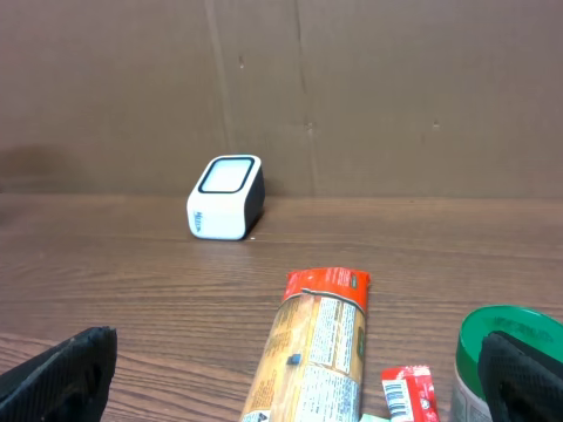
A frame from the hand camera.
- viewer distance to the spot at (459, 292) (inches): 15.0
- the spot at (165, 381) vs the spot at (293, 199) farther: spot at (293, 199)
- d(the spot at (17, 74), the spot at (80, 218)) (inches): 12.9
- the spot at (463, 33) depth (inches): 18.9
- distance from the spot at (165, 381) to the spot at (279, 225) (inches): 11.4
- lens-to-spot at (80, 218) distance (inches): 27.3
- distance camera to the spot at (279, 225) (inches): 22.5
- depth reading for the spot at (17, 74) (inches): 29.9
